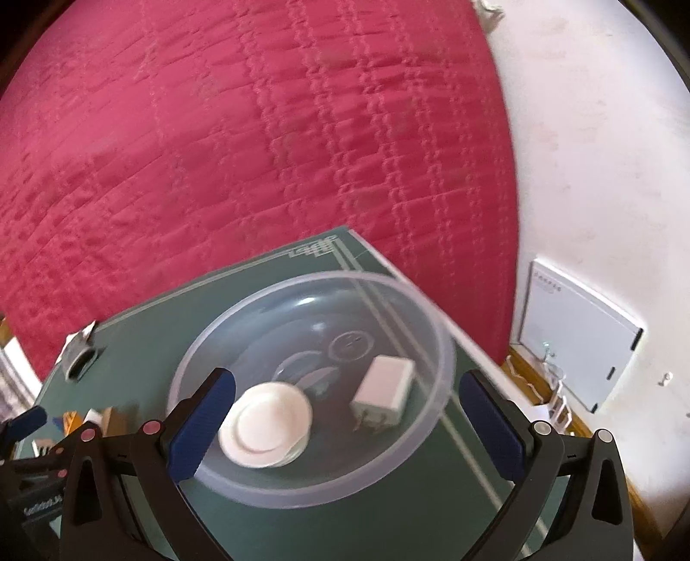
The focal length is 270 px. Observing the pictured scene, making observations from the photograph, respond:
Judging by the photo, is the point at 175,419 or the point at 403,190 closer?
the point at 175,419

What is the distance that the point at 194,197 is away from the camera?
40.9 centimetres

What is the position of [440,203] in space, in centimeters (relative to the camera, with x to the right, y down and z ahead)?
(20.3, -19.1, 52.8)

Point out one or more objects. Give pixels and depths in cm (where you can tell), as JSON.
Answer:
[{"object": "charger", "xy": [384, 391], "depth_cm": 15.3}, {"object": "clear bowl", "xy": [436, 397]}, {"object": "white lid", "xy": [265, 425], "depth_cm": 14.8}]

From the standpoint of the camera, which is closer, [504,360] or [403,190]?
[403,190]

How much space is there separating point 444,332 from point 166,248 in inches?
19.86

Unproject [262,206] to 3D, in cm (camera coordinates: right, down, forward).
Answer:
(-15.4, -15.6, 45.3)

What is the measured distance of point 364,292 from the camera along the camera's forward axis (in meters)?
0.259

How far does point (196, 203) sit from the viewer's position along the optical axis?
0.414 meters

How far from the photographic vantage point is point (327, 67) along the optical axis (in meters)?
0.359

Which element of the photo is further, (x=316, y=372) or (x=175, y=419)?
(x=316, y=372)

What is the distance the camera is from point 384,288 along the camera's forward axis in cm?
24.1

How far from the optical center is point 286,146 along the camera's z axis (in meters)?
0.414

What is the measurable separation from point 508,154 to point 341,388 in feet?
2.210

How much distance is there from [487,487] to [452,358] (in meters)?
0.084

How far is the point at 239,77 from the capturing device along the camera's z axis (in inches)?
12.97

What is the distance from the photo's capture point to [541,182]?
49.6 cm

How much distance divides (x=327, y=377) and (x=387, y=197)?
15.96 inches
